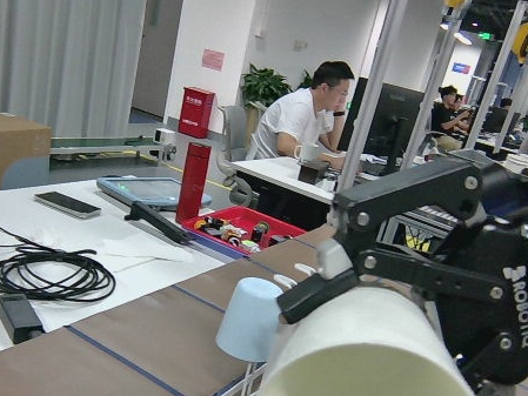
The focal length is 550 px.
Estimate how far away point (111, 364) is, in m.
0.72
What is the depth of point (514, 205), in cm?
26.7
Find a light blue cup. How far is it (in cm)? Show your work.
Location: (246, 336)
Edges: (237, 358), (267, 281)
Size in pixels = √((267 - 237)² + (358 - 281)²) = 83 px
Real size ≈ 9.8 cm
Distance = focal length × real size / size in pixels = 550 × 9.8 / 83 = 64.9 cm
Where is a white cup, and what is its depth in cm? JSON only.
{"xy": [363, 391], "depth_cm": 21.3}
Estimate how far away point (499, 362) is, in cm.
26.1
